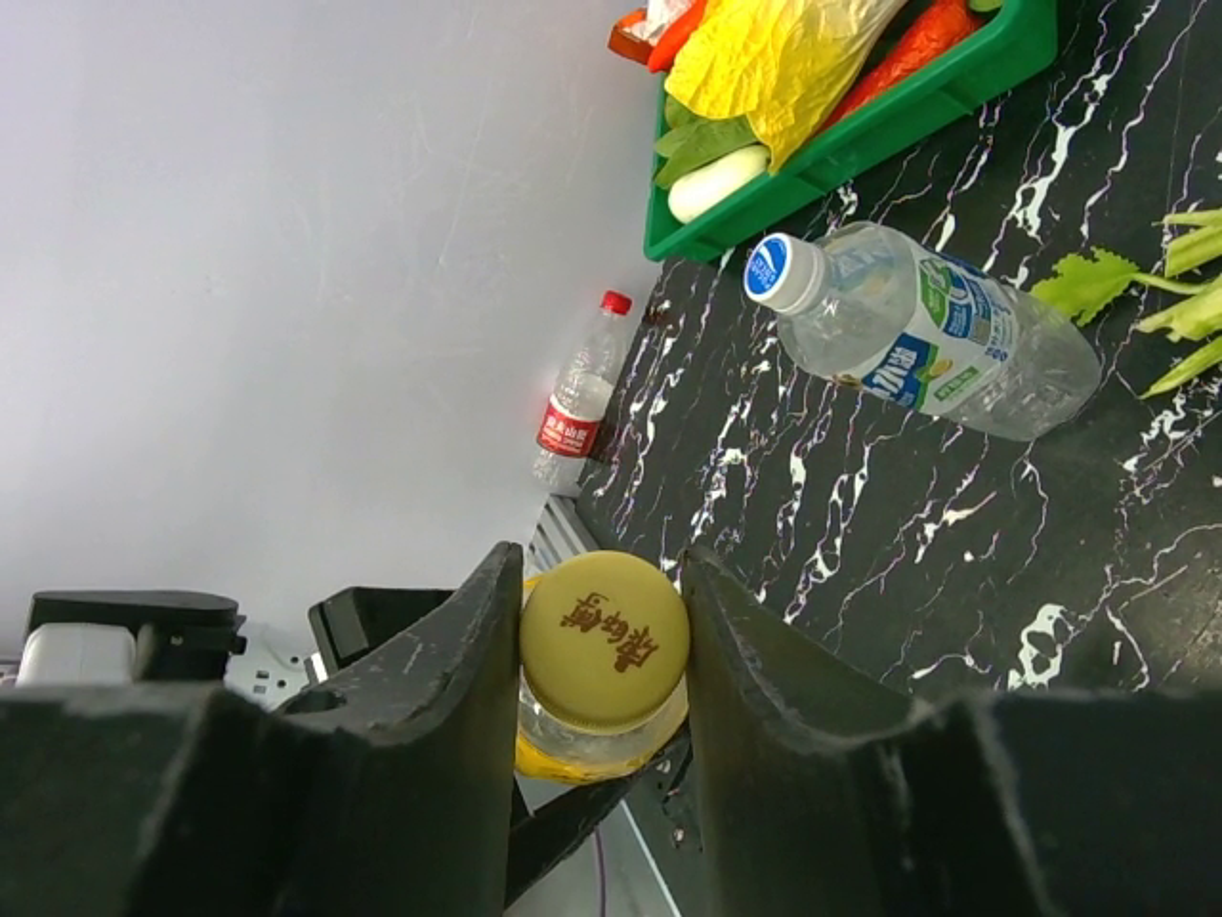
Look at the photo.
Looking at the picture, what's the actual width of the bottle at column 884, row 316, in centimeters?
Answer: approximately 6.7 centimeters
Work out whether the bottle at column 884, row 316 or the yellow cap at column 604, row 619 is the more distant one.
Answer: the bottle
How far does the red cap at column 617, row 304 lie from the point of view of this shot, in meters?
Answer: approximately 0.808 meters
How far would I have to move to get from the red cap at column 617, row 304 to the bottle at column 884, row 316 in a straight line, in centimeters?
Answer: approximately 52.4 centimeters
